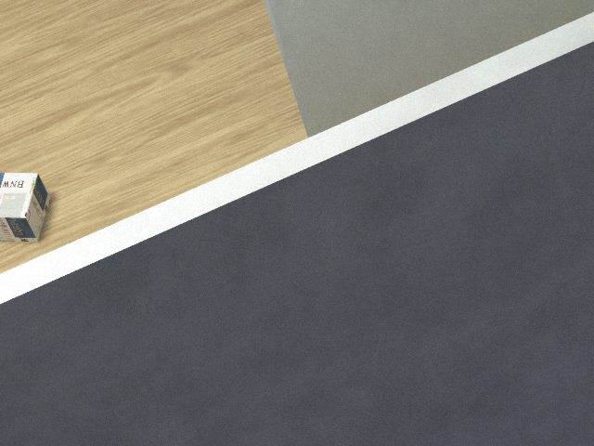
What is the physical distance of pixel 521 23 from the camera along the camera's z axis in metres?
1.737

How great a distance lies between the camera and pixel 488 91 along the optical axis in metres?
1.303

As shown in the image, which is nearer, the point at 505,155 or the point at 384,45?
the point at 505,155

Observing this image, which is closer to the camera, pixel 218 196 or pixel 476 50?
pixel 218 196

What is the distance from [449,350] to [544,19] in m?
0.360

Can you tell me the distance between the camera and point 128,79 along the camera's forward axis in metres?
1.893

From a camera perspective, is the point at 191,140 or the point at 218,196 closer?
the point at 218,196

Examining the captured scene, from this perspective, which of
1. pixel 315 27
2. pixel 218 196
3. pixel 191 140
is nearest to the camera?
pixel 218 196

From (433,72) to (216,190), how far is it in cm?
50.7

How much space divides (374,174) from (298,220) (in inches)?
2.08

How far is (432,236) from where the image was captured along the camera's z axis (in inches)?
54.59

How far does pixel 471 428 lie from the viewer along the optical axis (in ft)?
5.149

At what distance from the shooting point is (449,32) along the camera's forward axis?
1.734 metres

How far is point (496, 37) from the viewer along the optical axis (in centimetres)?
174.6

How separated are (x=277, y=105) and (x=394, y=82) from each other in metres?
0.119

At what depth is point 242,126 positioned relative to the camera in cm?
183.8

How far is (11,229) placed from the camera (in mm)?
1801

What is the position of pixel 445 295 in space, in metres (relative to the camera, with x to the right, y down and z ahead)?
(0.095, 0.046, 1.438)

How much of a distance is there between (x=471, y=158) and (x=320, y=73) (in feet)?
1.391

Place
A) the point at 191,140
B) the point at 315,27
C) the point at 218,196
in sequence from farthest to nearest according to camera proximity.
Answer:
the point at 191,140 > the point at 315,27 > the point at 218,196

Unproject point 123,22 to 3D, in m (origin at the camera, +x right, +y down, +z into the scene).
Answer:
(-0.149, -0.173, 1.932)

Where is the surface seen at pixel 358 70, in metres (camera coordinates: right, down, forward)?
(0.048, -0.120, 1.754)

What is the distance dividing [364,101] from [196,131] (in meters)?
0.151
